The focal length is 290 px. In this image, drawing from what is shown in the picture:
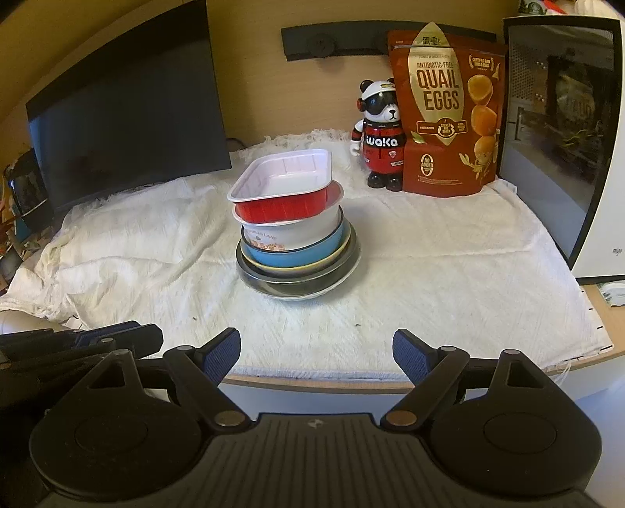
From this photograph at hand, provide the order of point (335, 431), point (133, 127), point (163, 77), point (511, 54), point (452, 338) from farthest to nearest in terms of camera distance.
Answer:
1. point (133, 127)
2. point (163, 77)
3. point (511, 54)
4. point (452, 338)
5. point (335, 431)

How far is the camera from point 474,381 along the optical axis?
74 millimetres

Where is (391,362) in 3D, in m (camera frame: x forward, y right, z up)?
(0.331, 0.097, -0.124)

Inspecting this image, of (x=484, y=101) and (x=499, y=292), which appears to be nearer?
(x=499, y=292)

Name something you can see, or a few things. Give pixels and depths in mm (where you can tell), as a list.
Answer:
- white microwave (586, 136)
- dark monitor (129, 117): 547 mm
- black rail (335, 40): 514 mm
- bench (613, 334)
- tan wall (254, 78): 603 mm
- rumpled white cloth (429, 266): 441 mm

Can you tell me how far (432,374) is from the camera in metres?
0.073

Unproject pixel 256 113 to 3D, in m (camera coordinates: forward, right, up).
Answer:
(0.664, -0.144, 0.379)

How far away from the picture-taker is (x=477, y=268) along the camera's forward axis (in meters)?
0.420

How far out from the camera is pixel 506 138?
530 millimetres

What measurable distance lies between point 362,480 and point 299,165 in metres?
0.435

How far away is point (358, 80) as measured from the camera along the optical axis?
58.4 centimetres

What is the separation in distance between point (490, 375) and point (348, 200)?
1.846 feet

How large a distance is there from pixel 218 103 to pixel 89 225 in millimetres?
483

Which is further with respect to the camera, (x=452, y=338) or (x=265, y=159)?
(x=265, y=159)

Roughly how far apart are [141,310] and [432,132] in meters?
0.635

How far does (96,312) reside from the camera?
0.433 meters

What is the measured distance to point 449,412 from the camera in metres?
0.054

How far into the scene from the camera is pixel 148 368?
7.5cm
